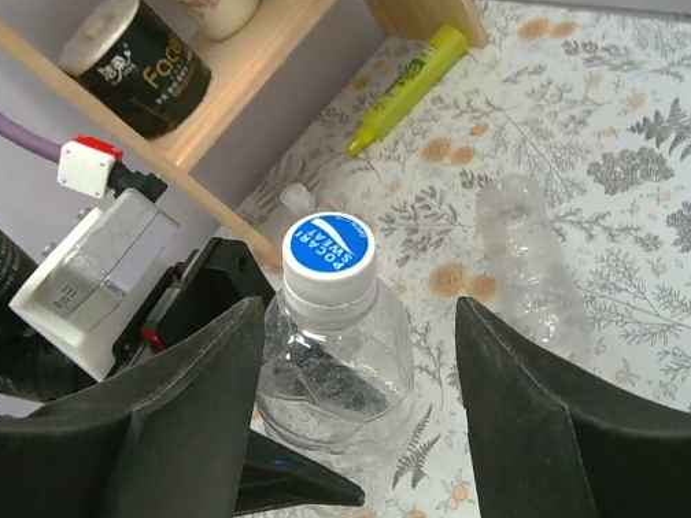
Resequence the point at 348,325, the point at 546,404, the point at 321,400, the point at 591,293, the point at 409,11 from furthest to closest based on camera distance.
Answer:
the point at 409,11 → the point at 591,293 → the point at 321,400 → the point at 348,325 → the point at 546,404

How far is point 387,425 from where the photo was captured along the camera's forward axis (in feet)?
0.725

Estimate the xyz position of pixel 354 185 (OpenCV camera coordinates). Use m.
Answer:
(0.012, -0.094, 0.686)

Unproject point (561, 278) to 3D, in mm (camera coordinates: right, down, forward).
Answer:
(172, 16, 423)

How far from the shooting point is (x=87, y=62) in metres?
0.479

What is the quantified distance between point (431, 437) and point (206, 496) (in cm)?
39.8

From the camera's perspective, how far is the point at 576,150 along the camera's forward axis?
1.744ft

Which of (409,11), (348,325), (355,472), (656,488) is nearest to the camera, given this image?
(656,488)

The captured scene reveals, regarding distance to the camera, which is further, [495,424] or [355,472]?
[355,472]

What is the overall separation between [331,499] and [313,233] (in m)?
0.149

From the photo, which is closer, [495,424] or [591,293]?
[495,424]

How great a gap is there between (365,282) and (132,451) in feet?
0.351

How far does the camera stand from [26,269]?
246 mm

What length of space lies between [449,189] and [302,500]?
41.1cm

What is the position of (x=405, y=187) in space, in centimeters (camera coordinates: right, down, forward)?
(7.1, -8.6, 63.7)

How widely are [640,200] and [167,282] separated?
41.3 centimetres

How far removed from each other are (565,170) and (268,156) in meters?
0.441

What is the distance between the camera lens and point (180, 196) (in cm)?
77.4

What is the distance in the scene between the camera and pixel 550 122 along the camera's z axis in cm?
56.6

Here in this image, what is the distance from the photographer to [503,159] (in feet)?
1.887

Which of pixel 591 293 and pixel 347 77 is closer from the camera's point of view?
pixel 591 293

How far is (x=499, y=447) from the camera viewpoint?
99mm

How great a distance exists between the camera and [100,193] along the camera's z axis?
0.694ft
